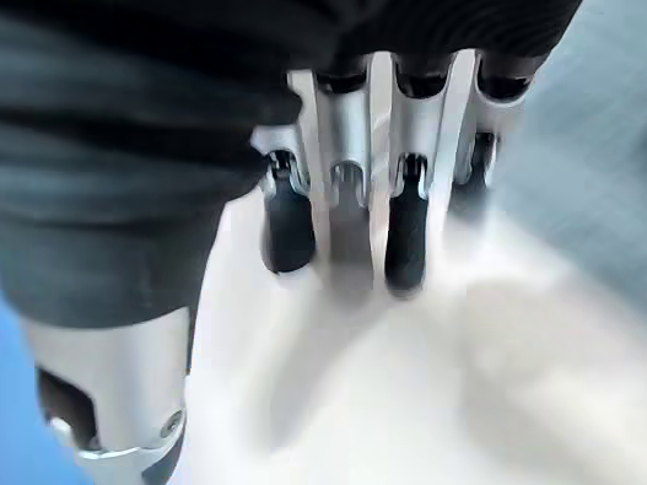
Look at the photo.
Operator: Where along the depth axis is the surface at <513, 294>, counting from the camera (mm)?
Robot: 144
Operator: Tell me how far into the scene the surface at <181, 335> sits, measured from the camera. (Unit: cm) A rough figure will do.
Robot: 7
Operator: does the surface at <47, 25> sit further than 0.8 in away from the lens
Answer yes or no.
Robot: yes
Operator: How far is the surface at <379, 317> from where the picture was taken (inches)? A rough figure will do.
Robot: 6
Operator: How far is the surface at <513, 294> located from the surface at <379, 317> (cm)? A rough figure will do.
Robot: 5
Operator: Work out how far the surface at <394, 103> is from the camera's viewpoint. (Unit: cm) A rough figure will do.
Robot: 12
